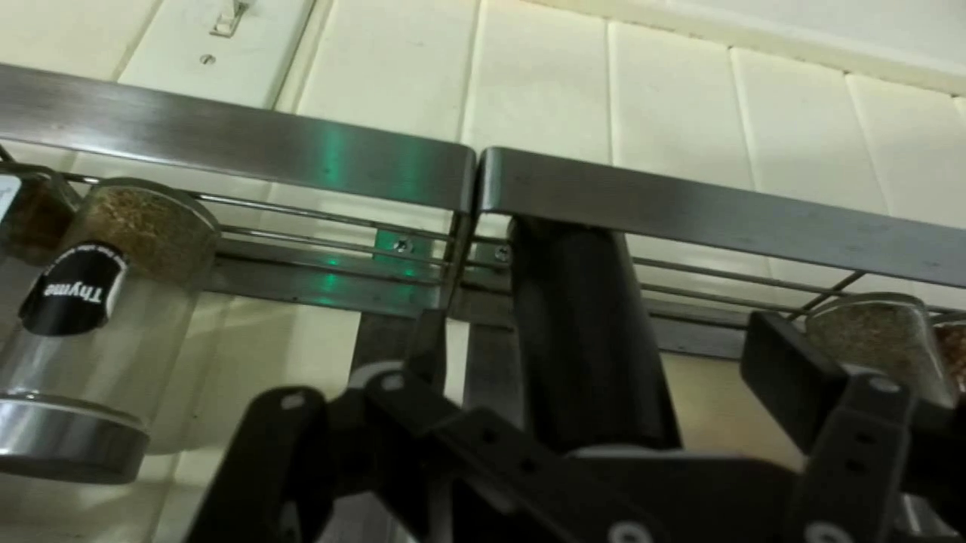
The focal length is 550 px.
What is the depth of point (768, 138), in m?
0.325
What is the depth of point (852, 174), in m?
0.325
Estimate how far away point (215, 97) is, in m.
0.263
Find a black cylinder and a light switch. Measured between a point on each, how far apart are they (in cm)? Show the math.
Black cylinder: at (598, 398), depth: about 13.3 cm
Light switch: at (216, 47), depth: about 27.6 cm
Difference across the image: about 21.6 cm
Depth difference = 27.6 - 13.3 = 14.3 cm
Straight-line distance = sqrt(difference across the image^2 + depth difference^2) = sqrt(21.6^2 + 14.3^2) = 25.9 cm
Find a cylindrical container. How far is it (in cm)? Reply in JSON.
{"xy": [88, 353], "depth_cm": 15.3}
